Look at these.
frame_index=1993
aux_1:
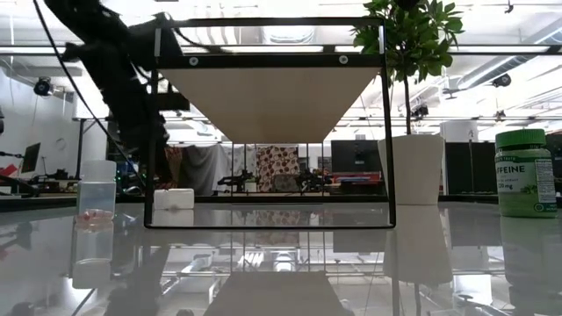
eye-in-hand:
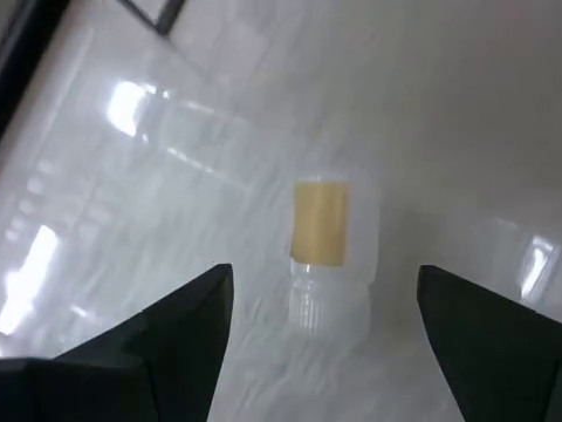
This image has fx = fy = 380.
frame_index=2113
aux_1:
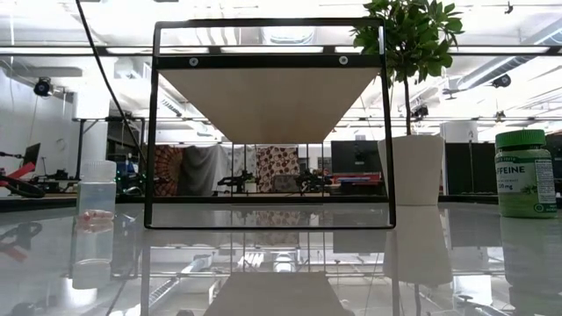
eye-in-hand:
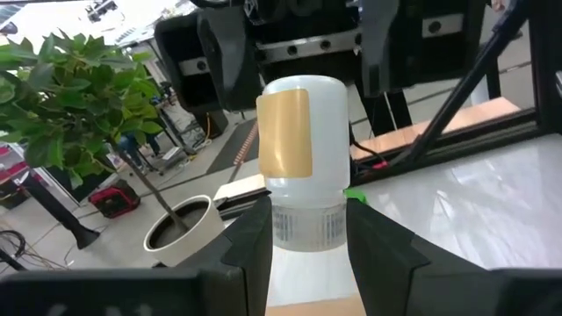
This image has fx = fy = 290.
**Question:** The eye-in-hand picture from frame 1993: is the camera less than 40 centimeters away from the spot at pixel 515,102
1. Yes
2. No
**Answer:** 1

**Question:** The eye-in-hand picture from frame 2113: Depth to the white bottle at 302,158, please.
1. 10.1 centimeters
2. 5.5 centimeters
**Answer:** 1

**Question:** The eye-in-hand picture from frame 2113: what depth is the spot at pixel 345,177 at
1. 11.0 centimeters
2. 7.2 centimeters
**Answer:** 1

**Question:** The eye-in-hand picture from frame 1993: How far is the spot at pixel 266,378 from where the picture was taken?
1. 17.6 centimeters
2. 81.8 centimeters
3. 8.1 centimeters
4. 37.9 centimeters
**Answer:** 1

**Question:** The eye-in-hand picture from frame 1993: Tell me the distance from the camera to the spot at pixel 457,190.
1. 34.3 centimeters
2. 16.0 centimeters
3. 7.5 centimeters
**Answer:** 2

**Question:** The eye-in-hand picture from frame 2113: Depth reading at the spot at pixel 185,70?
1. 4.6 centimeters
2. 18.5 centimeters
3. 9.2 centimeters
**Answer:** 2

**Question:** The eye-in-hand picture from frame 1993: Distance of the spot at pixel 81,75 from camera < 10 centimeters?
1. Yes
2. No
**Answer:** 2

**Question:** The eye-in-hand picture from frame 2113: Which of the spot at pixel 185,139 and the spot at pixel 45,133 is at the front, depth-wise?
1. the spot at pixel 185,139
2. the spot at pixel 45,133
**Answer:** 2

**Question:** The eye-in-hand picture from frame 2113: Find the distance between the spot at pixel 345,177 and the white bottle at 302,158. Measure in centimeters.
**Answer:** 2.1 centimeters.

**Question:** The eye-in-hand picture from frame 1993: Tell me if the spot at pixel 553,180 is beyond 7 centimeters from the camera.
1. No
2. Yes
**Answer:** 2

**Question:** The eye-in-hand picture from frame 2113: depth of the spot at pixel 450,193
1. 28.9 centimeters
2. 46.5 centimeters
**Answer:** 2

